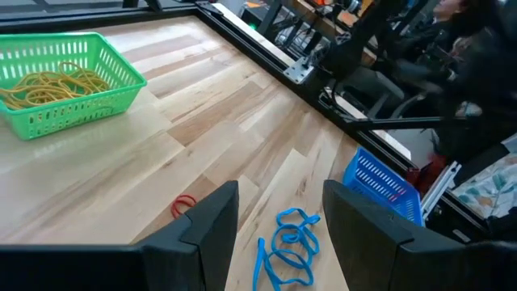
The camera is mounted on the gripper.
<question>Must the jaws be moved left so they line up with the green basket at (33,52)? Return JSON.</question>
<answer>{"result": true}</answer>
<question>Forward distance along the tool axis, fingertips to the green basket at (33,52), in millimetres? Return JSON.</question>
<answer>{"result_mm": 237}</answer>
